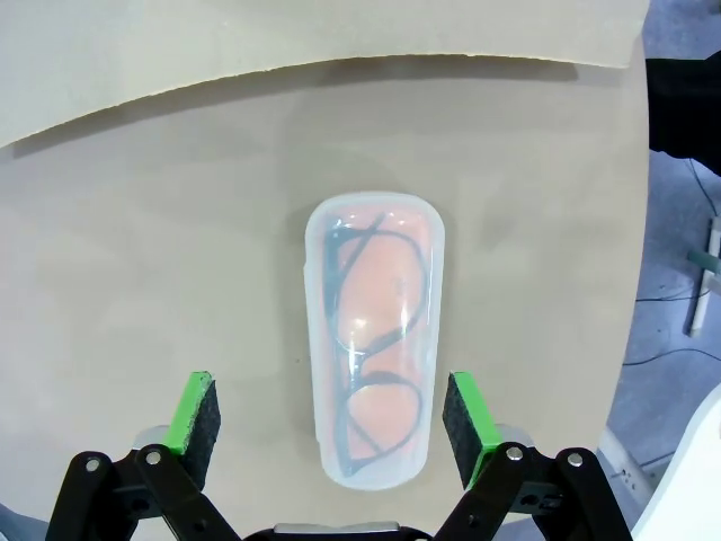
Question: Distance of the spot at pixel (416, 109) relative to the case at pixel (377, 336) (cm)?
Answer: 11.6 cm

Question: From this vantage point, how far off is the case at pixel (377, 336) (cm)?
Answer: 21.5 cm

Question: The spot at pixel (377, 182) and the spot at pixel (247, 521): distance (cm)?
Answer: 26.2 cm

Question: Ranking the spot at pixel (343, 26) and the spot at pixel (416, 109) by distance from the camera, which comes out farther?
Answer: The spot at pixel (416, 109)

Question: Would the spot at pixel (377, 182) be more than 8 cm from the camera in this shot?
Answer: Yes

